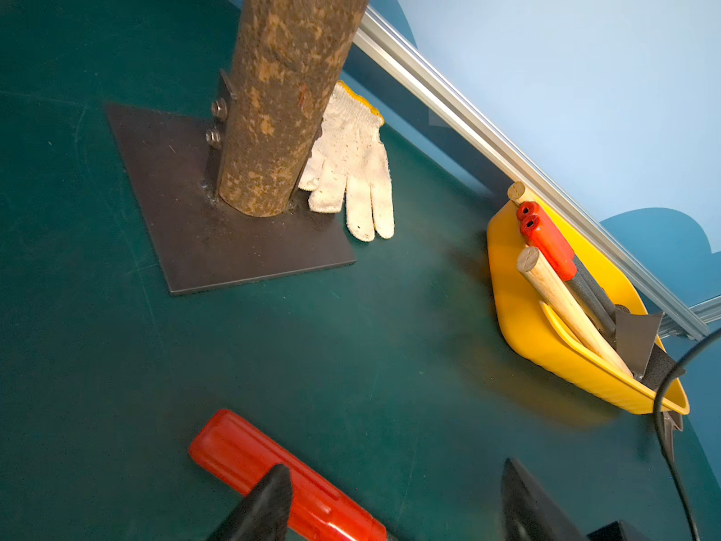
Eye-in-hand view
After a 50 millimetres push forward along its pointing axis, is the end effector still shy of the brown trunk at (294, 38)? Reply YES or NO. YES
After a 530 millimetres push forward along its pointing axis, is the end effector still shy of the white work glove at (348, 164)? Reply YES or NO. NO
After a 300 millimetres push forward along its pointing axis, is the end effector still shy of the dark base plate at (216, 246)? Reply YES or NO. NO
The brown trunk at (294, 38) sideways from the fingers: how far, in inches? Approximately 1.9 inches left.
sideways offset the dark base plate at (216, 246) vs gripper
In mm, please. 120 millimetres left, approximately.
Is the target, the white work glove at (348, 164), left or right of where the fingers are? Left.
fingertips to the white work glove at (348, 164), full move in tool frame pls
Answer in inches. It's 2.0 inches left, 2.3 inches up and 11.1 inches forward in the gripper's frame.
